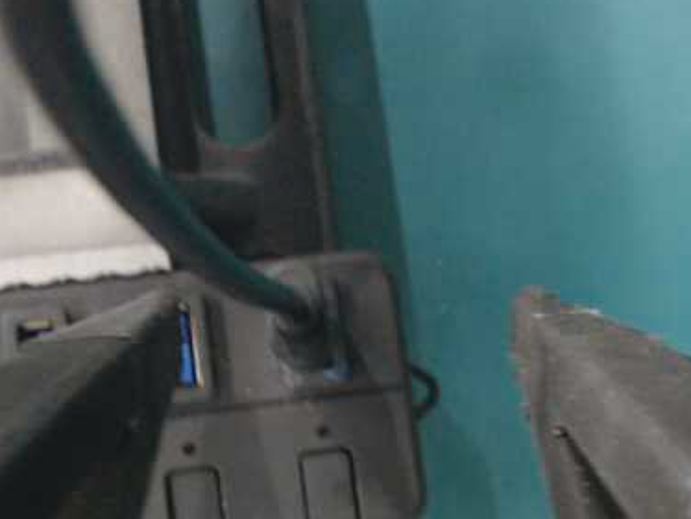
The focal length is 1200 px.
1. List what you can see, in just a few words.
Gripper fingers, grey device, ports, dark cable, teal surface
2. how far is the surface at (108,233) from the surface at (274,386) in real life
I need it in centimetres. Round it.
4 centimeters
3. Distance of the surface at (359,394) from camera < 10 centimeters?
no
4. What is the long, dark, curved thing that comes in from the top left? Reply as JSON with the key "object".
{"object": "cable"}
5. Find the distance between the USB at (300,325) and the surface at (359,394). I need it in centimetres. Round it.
3 centimeters
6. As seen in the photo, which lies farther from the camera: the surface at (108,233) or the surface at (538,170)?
the surface at (538,170)
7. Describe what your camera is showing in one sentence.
Two dark gripper fingers are held over a grey device with ports and a thick dark cable plugged into it, resting on a teal surface.
